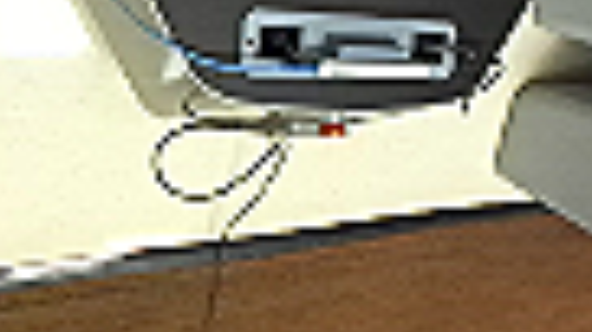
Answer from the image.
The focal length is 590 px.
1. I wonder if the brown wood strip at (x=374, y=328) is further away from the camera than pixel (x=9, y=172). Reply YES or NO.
YES.
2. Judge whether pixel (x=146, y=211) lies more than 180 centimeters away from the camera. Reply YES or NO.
NO.
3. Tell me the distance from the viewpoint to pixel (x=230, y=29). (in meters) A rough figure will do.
Depth: 0.45 meters.
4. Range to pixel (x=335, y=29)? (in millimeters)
496 millimeters or so.
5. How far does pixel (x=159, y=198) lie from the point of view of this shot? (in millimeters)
I'd say 894 millimeters.
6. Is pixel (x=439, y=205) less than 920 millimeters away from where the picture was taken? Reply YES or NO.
NO.
